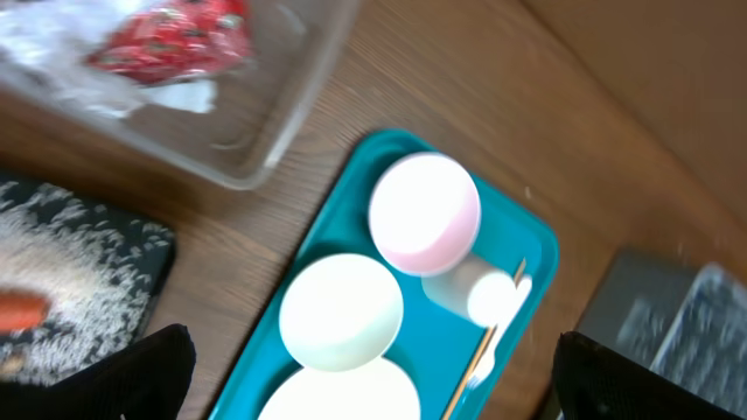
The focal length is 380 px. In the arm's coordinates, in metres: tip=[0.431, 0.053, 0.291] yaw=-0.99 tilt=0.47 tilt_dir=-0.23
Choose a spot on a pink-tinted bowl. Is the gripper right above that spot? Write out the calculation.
Pink-tinted bowl: at (424, 209)
Spot straight below the gripper: (268, 205)
Offset right in the picture ~ 0.163 m
Offset up in the picture ~ -0.007 m
Picture right, in the arm's axes = (cos(yaw), sin(yaw)) = (cos(-0.99), sin(-0.99)) = (0.549, -0.836)
Picture up, in the arm's axes = (-sin(yaw), cos(yaw)) = (0.836, 0.549)
Move = offset right * picture right + offset up * picture up = 0.163 * (0.549, -0.836) + (-0.007) * (0.836, 0.549) = (0.084, -0.140) m
Goal = tip + move = (0.431, 0.053) + (0.084, -0.140) = (0.515, -0.087) m
Distance to move = sqrt(0.084**2 + (-0.140)**2) = 0.163 m
Lined up (within 0.02 m)? 0.163 >= 0.02, so no
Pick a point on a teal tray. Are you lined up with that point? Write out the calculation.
Teal tray: at (437, 342)
Spot straight below the gripper: (268, 205)
Offset right in the picture ~ 0.192 m
Offset up in the picture ~ -0.171 m
Picture right, in the arm's axes = (cos(yaw), sin(yaw)) = (cos(-0.99), sin(-0.99)) = (0.549, -0.836)
Picture up, in the arm's axes = (-sin(yaw), cos(yaw)) = (0.836, 0.549)
Move = offset right * picture right + offset up * picture up = 0.192 * (0.549, -0.836) + (-0.171) * (0.836, 0.549) = (-0.038, -0.254) m
Goal = tip + move = (0.431, 0.053) + (-0.038, -0.254) = (0.393, -0.201) m
Distance to move = sqrt((-0.038)**2 + (-0.254)**2) = 0.257 m
Lined up (within 0.02 m)? 0.257 >= 0.02, so no
